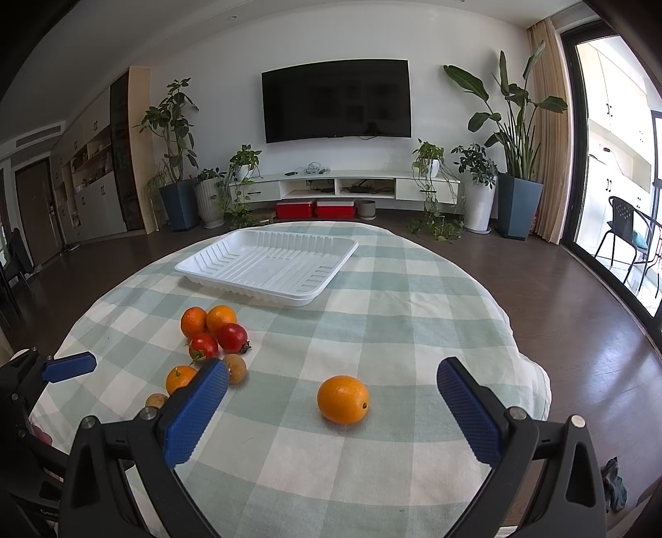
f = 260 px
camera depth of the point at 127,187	226 cm
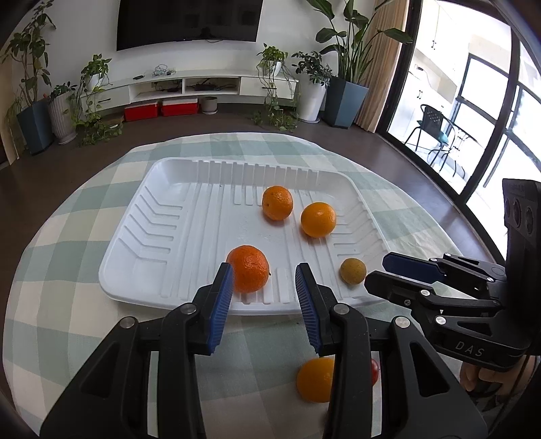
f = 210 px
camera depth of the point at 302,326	16 cm
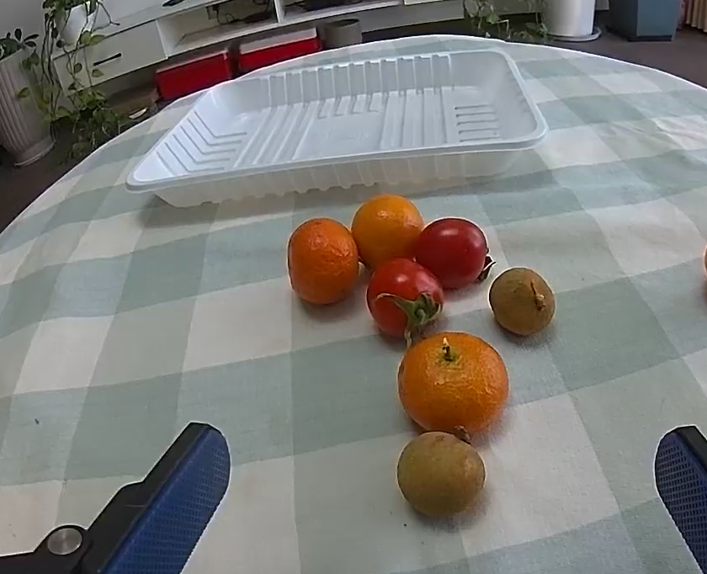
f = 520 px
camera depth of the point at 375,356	22 cm
